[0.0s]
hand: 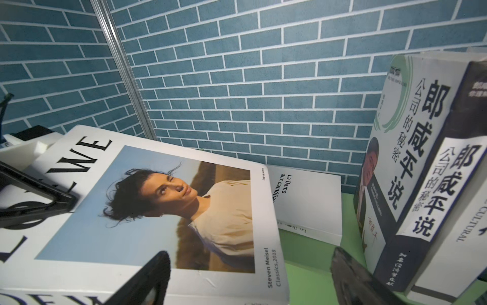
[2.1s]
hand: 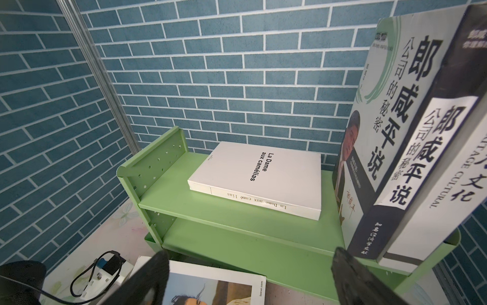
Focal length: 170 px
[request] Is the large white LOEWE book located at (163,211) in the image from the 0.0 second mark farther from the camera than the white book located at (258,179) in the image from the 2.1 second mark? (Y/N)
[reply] N
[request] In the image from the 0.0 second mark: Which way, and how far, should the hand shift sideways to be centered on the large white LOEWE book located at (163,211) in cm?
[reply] left by 8 cm
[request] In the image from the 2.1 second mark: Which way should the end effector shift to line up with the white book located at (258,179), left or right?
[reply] right
